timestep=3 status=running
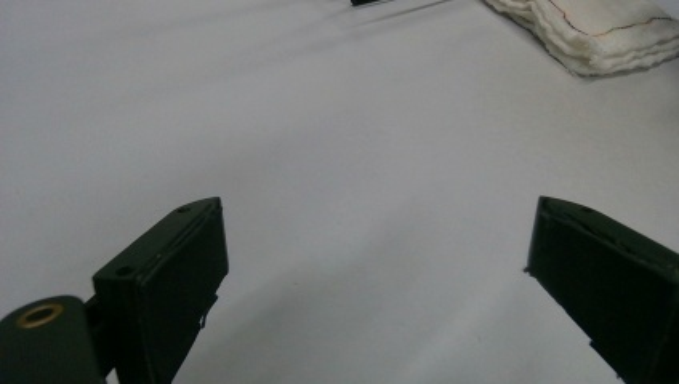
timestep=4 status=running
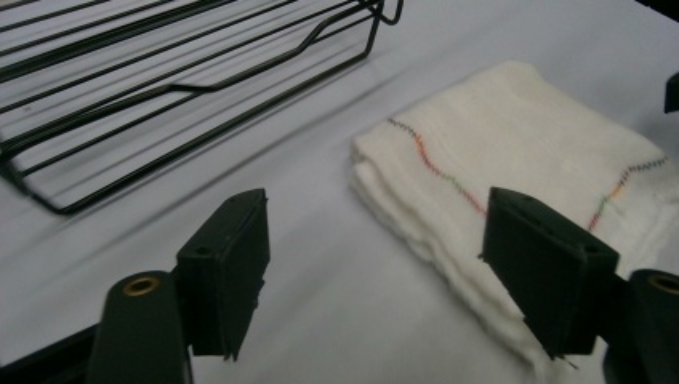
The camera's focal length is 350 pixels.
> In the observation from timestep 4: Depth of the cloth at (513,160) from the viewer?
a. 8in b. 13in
a. 8in
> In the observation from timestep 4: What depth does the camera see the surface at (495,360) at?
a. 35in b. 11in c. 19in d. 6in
d. 6in
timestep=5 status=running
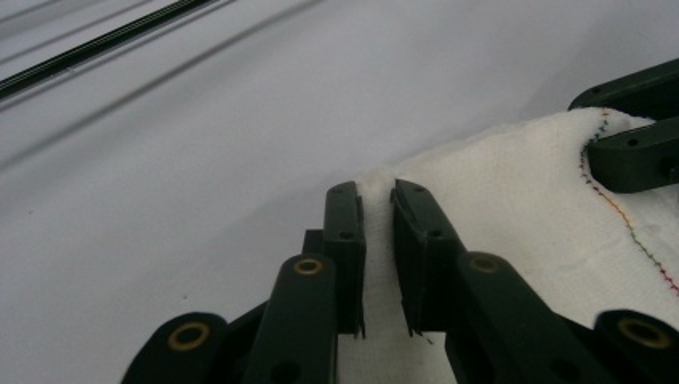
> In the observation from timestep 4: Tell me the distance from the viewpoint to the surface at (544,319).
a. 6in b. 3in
b. 3in
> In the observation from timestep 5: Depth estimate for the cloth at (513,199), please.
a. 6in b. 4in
b. 4in
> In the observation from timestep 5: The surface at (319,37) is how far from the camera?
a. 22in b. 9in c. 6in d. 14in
c. 6in
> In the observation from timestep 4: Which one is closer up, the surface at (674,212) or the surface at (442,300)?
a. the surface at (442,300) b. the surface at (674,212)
a. the surface at (442,300)
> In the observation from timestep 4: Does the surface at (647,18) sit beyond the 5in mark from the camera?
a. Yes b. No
a. Yes
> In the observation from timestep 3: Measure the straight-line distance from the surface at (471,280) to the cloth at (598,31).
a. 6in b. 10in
b. 10in
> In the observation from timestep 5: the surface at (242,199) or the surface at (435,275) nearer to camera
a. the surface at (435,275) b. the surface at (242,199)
a. the surface at (435,275)
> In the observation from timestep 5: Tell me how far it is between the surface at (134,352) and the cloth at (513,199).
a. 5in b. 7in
a. 5in
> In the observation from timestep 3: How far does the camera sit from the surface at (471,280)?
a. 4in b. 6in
b. 6in
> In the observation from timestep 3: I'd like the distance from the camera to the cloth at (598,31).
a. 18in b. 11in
b. 11in
